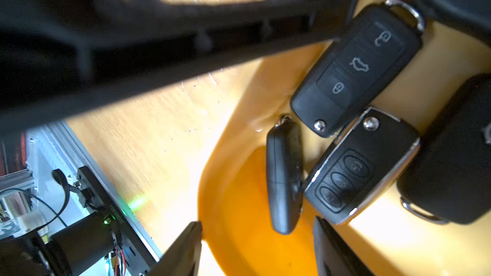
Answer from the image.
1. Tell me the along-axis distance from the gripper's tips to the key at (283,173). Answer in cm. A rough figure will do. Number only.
2
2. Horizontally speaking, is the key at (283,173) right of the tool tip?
yes
